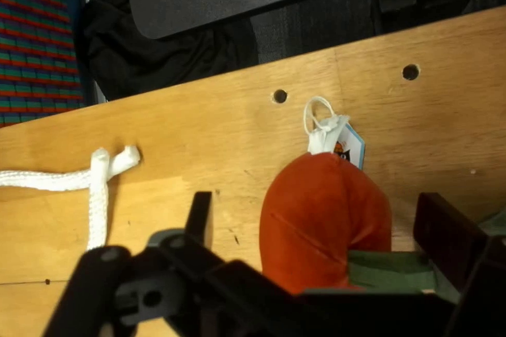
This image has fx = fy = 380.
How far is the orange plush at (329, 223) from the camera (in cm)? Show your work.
True size ≈ 6.5 cm
Edge pixels: (259, 223), (391, 223)
Apparent size = 391 - 259 = 132 px
Depth = focal length × true size / apparent size = 380 × 6.5 / 132 = 18.7 cm
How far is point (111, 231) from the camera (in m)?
0.319
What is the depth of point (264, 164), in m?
0.265
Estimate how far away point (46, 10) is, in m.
1.183
